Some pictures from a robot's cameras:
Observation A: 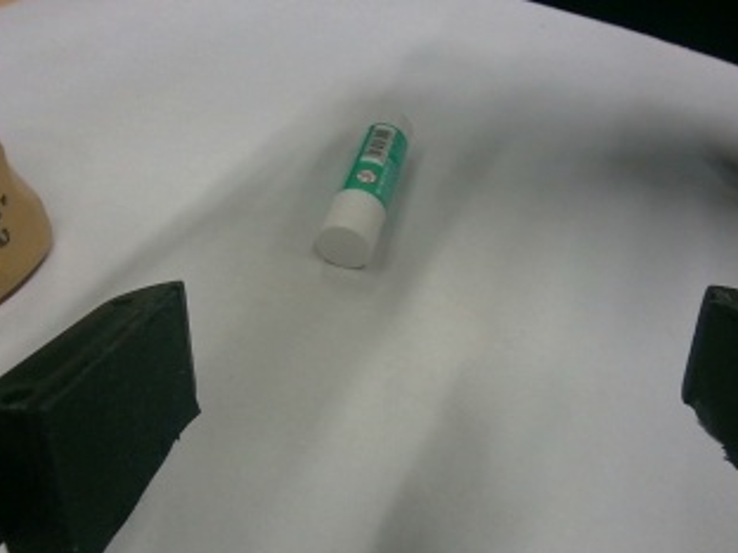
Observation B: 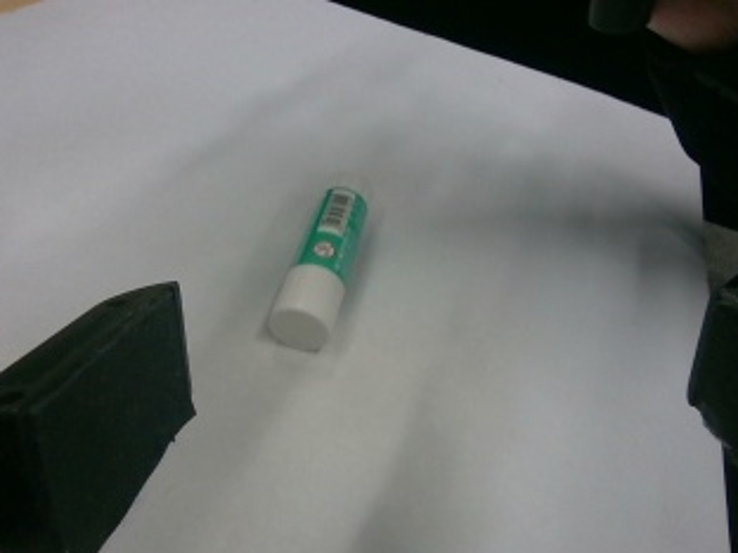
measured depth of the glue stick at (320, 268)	21 centimeters
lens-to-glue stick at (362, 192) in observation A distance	23 centimeters
